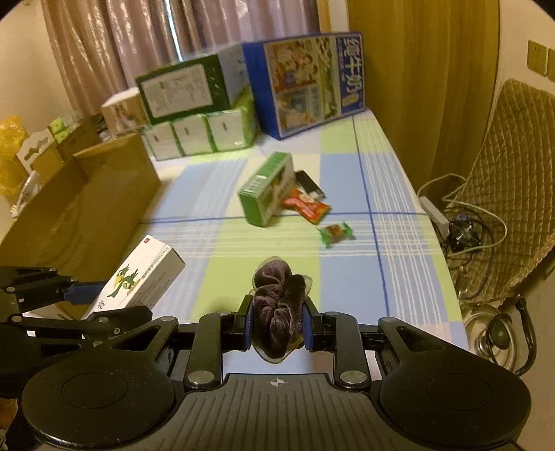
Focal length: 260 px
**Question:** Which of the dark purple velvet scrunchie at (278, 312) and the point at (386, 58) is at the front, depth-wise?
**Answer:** The dark purple velvet scrunchie at (278, 312).

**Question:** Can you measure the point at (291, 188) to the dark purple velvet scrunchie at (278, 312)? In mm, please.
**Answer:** 312 millimetres.

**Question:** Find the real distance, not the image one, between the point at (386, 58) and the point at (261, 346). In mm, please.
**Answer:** 744 millimetres.

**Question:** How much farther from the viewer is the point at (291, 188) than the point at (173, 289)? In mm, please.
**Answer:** 94 millimetres.

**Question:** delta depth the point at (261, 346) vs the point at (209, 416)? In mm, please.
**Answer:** 77 millimetres.

